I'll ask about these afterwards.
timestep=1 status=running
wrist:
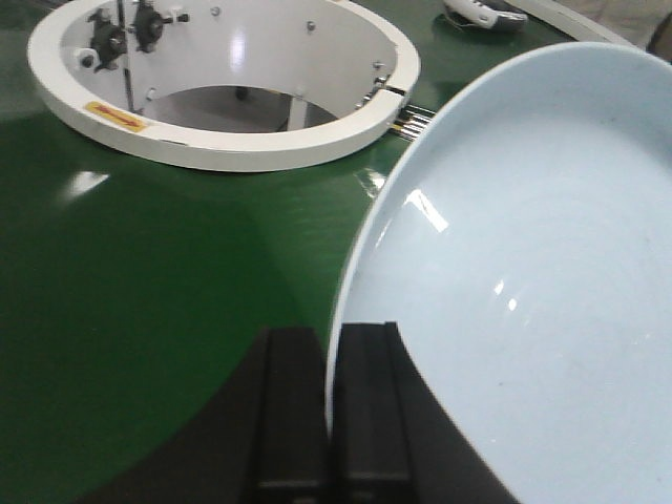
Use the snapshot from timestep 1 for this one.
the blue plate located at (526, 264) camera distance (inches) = 6.4
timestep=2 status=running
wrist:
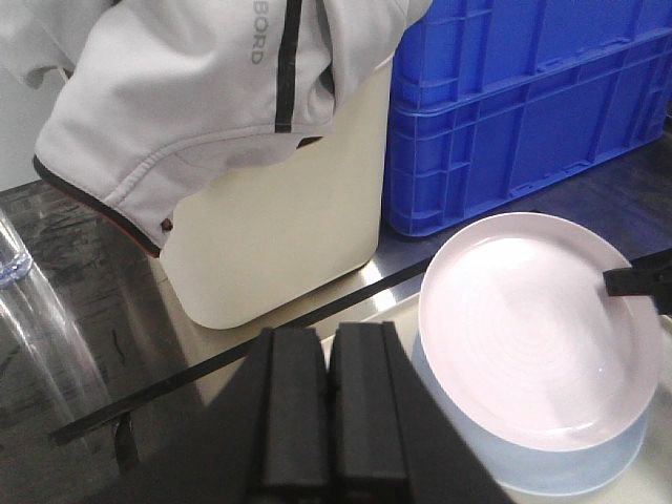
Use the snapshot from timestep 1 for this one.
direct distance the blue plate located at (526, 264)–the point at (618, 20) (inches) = 51.8
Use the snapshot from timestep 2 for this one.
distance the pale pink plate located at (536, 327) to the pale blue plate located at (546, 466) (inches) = 3.9
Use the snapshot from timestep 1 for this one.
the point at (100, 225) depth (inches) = 21.5
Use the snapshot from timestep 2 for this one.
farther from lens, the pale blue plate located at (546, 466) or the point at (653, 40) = point at (653, 40)
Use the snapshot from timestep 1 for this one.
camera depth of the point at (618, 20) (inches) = 47.7
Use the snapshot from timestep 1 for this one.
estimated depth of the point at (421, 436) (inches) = 3.2
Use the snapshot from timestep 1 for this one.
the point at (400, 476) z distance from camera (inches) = 3.0
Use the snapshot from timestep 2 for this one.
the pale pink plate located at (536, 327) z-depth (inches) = 16.1
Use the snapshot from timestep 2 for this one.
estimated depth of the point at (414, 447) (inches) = 3.0
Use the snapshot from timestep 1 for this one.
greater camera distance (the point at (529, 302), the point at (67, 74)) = point at (67, 74)
